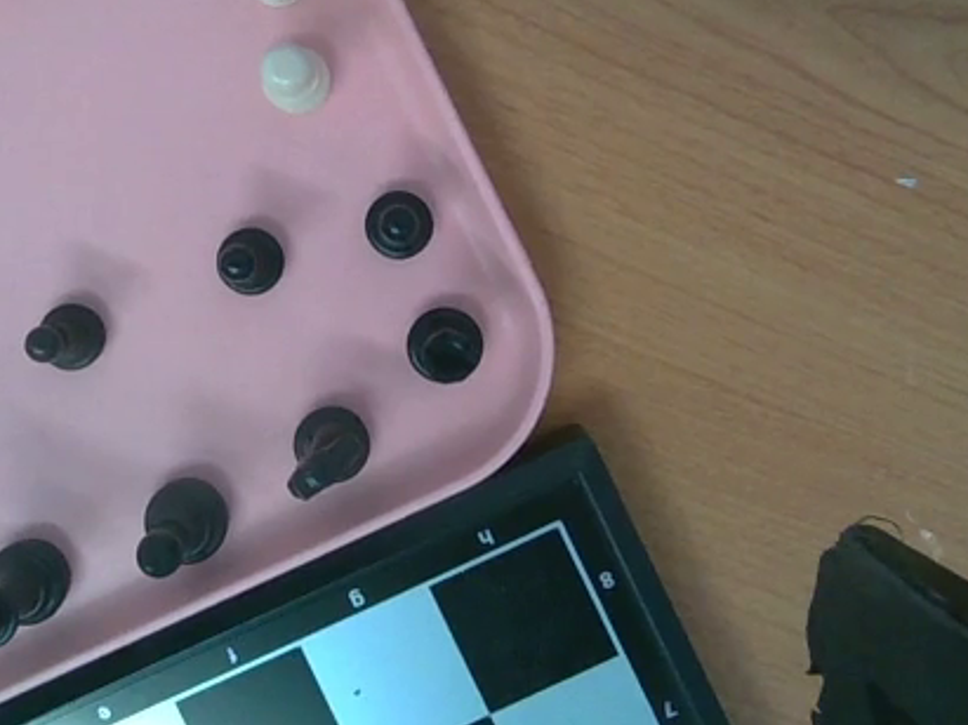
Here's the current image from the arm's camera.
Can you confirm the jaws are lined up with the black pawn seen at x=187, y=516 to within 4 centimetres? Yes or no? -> No
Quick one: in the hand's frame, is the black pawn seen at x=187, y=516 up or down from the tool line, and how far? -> Down by 7.6 centimetres
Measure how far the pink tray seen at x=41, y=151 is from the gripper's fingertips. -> 15.9 centimetres
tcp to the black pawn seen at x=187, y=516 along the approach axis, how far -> 9.0 centimetres
